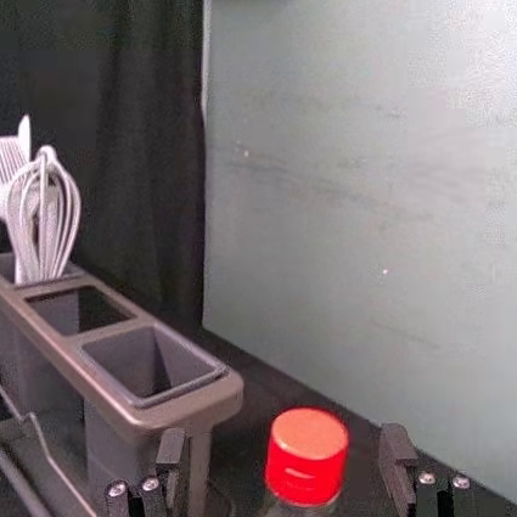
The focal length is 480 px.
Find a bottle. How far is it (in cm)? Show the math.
Position in the image: (309, 439)
Edge pixels: (266, 472), (340, 481)
Apparent span = sqrt((340 - 266)**2 + (481 - 472)**2) = 75 px
Physical span ~ 2.8 cm
Distance from the camera = focal length * physical span / apparent span = 480 * 2.8 / 75 = 17.9 cm
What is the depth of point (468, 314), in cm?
68.5
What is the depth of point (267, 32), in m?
0.822
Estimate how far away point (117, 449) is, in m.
0.229
